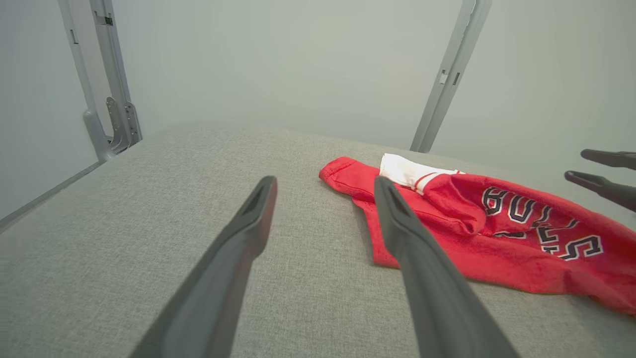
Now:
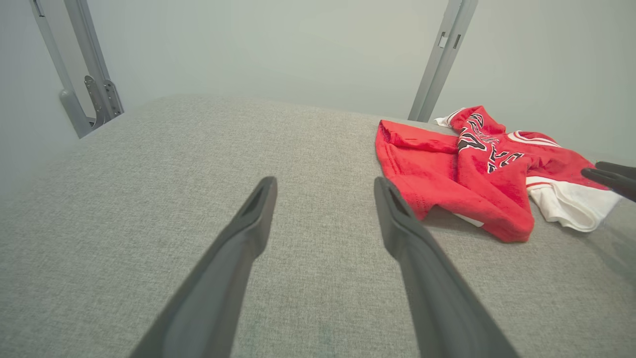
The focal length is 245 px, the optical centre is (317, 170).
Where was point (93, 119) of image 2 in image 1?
[111, 137]
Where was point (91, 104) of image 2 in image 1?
[110, 123]
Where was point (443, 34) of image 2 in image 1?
[443, 71]
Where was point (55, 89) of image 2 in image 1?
[80, 109]
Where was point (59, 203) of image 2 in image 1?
[98, 219]
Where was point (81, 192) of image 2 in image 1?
[117, 210]
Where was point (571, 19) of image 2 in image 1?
[563, 60]
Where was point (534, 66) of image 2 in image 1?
[529, 103]
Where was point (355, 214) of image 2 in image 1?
[362, 239]
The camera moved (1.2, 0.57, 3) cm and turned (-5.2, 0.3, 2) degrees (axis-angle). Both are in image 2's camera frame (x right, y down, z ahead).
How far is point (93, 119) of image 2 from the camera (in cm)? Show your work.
In image 1: (111, 137)
Lens distortion: too large to triangulate
Depth ≈ 71.1 cm
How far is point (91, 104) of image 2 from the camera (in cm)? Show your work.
In image 1: (110, 123)
Lens distortion: too large to triangulate
Depth ≈ 69.0 cm
